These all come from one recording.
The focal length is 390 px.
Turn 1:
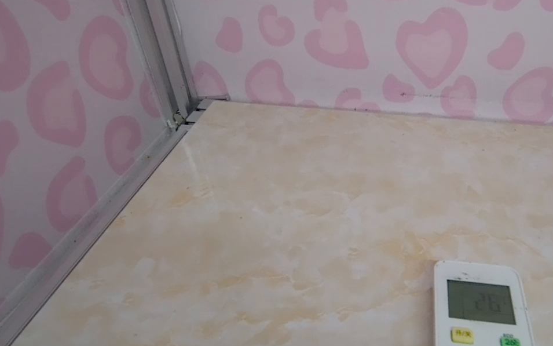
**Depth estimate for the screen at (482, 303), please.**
Roughly 19.9 centimetres

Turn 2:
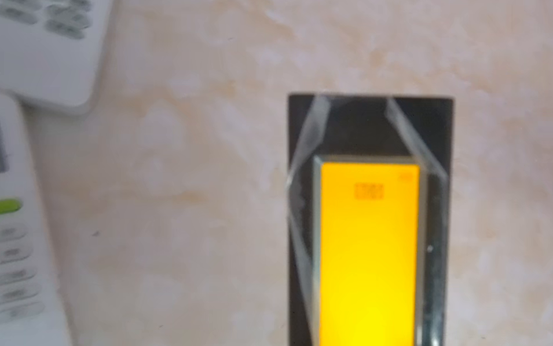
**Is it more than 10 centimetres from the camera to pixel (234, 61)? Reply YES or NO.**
YES

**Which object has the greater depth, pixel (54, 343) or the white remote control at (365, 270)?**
Pixel (54, 343)

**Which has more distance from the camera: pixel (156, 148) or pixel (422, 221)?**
Pixel (156, 148)

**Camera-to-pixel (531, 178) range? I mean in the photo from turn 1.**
Roughly 30.4 centimetres

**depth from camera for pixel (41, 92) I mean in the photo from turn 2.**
Roughly 23.5 centimetres

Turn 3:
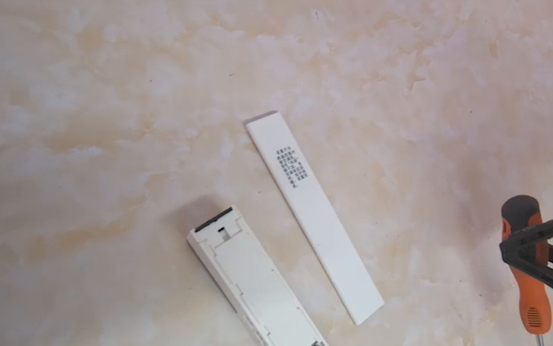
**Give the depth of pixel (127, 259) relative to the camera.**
Roughly 23.5 centimetres

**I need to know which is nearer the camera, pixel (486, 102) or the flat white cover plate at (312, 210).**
The flat white cover plate at (312, 210)

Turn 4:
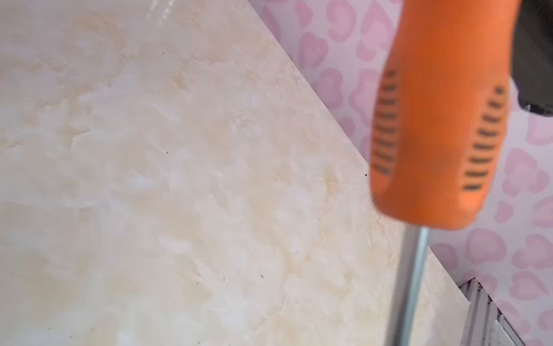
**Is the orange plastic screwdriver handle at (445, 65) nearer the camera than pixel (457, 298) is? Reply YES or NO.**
YES

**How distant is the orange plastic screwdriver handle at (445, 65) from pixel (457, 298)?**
Roughly 60.2 centimetres

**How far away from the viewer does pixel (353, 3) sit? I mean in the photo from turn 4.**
Roughly 64.5 centimetres

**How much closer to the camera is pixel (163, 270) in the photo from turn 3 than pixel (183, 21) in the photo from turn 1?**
25.1 centimetres

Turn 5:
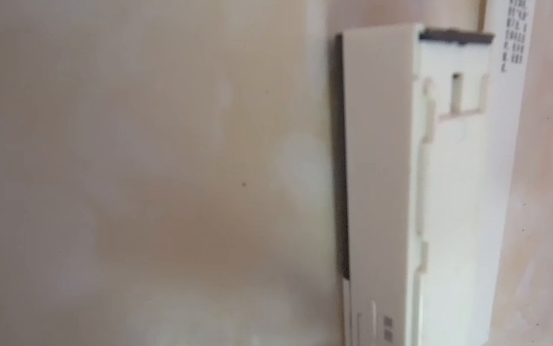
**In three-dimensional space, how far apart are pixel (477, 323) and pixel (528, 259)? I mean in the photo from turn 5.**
Roughly 5.8 centimetres

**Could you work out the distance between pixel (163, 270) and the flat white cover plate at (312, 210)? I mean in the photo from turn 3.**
Roughly 10.2 centimetres

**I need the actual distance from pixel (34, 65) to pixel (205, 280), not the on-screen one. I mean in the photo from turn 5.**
Roughly 3.8 centimetres

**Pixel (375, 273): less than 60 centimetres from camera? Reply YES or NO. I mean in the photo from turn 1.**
YES

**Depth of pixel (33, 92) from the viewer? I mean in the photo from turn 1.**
Roughly 36.9 centimetres

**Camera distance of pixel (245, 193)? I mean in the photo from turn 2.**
Roughly 26.1 centimetres

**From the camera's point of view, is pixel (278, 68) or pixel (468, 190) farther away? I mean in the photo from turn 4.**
Pixel (278, 68)

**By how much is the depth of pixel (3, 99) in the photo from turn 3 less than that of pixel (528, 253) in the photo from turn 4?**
33.0 centimetres

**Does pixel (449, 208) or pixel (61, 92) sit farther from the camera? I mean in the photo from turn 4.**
Pixel (61, 92)

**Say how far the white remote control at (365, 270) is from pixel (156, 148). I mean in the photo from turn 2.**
Roughly 21.3 centimetres

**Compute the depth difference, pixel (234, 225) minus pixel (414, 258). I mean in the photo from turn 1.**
Roughly 5.4 centimetres

